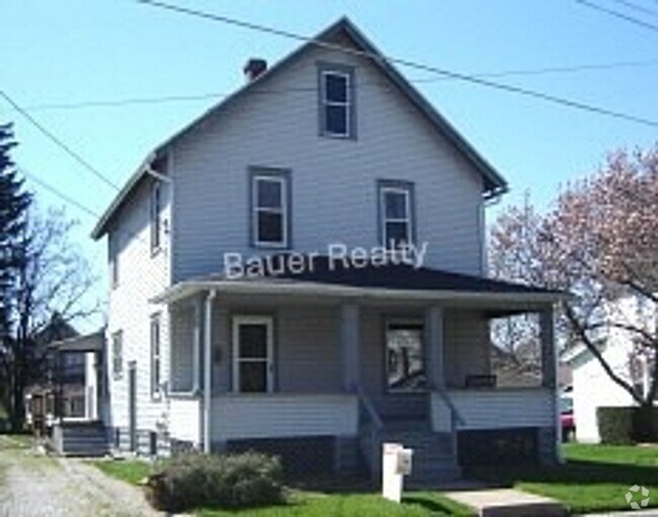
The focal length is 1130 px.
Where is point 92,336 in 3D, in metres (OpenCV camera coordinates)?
(-7.67, 2.51, 36.72)

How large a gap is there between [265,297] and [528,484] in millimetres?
6315

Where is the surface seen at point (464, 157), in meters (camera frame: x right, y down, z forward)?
(3.42, -2.55, 28.66)

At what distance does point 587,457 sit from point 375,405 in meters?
5.67

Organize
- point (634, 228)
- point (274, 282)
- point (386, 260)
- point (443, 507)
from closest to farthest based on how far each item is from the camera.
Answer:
point (443, 507)
point (274, 282)
point (386, 260)
point (634, 228)

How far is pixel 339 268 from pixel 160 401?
18.1 feet

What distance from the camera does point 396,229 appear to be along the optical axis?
27.7 m

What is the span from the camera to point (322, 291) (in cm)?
2253

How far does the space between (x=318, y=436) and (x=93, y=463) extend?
7401mm

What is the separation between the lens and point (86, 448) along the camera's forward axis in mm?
32812

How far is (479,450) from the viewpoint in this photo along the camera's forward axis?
79.3ft

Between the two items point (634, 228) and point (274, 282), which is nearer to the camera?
point (274, 282)

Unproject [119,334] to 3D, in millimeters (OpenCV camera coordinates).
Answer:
(-6116, 2207, 33094)

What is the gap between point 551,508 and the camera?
57.8ft

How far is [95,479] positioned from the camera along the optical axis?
22516 millimetres

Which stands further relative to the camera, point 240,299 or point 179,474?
point 240,299

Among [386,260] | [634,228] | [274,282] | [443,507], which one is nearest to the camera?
[443,507]

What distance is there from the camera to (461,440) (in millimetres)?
24000

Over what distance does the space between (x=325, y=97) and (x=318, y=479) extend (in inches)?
389

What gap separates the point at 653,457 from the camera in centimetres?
2642

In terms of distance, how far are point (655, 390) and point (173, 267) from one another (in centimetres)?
1870

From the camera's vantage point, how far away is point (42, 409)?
4709cm

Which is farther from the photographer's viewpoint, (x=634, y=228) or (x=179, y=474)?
(x=634, y=228)
